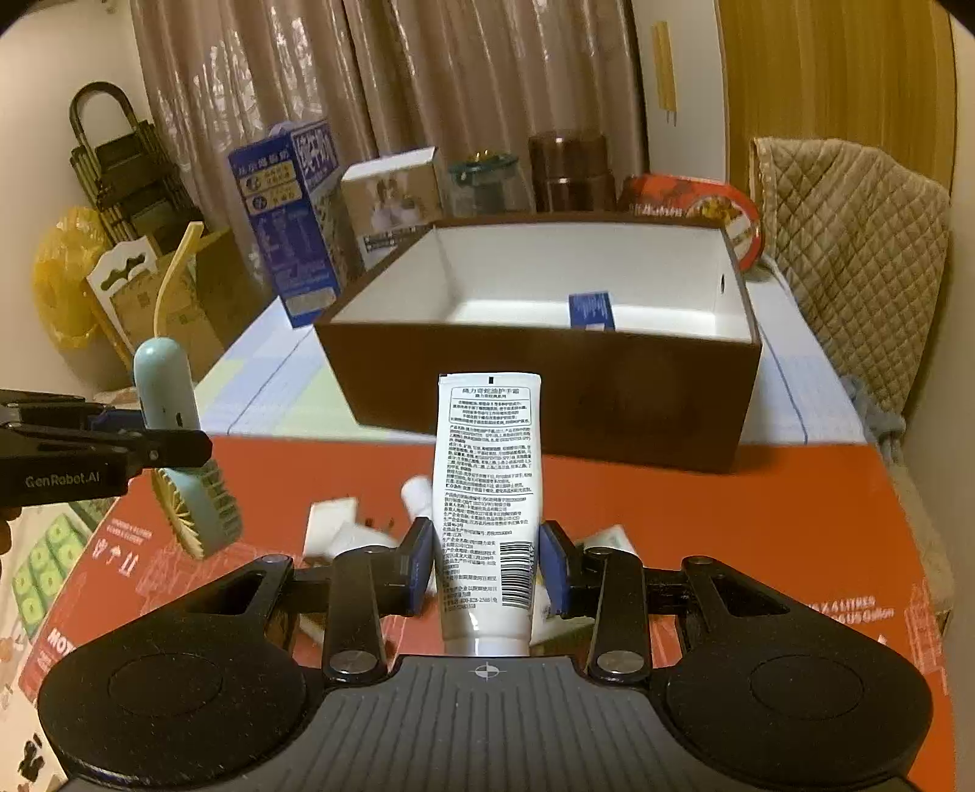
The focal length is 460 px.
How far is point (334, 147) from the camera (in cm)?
62.3
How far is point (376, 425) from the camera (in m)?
0.425
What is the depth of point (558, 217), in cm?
46.3
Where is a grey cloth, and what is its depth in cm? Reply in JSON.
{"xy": [878, 419], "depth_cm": 55.4}
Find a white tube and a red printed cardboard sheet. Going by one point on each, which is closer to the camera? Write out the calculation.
White tube: pixel (489, 446), depth ≈ 15.7 cm
Red printed cardboard sheet: pixel (810, 521), depth ≈ 26.9 cm
Compare the depths: 15.7 < 26.9
Answer: white tube
